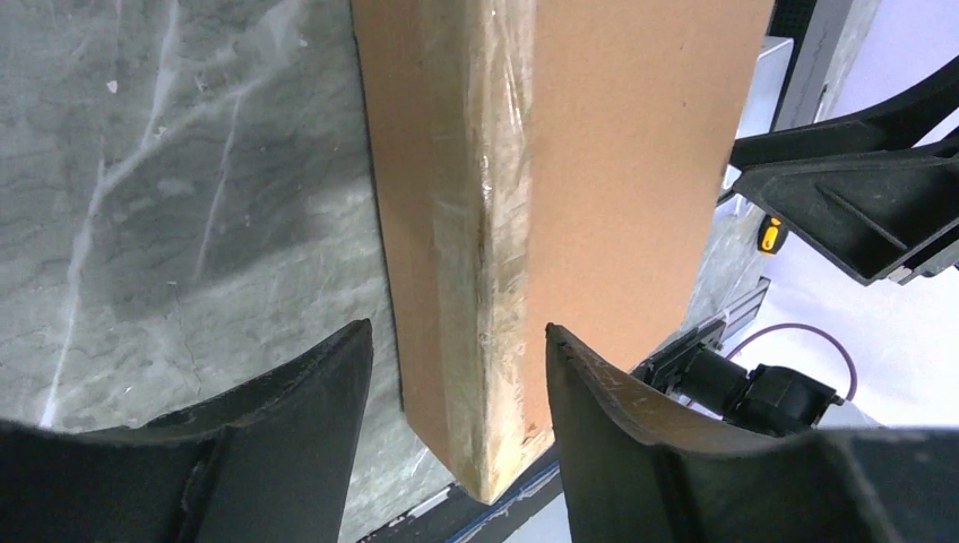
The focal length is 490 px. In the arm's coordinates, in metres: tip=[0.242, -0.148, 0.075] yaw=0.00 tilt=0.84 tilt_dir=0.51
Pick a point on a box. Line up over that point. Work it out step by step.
Box: pixel (554, 106)
Going straight down, the gripper lands at: (344, 257)
Offset right in the image ~ 0.040 m
Offset up in the image ~ 0.061 m
Image right, in the arm's axes = (cos(yaw), sin(yaw)) = (cos(0.00), sin(0.00)) = (1.000, 0.000)
Image up, in the arm's axes = (-sin(yaw), cos(yaw)) = (0.000, 1.000)
Move = offset right * image right + offset up * image up = 0.040 * (1.000, 0.000) + 0.061 * (0.000, 1.000) = (0.040, 0.061) m
Target = tip + move = (0.242, -0.148) + (0.040, 0.061) = (0.282, -0.087) m
Distance to move = sqrt(0.040**2 + 0.061**2) = 0.073 m
Already lined up (within 0.02 m)? 0.073 >= 0.02, so no
